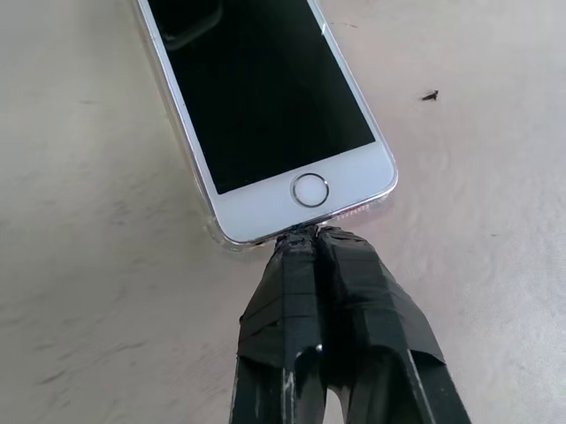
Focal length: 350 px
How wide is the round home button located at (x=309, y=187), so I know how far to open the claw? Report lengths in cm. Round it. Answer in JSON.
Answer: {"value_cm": 1}
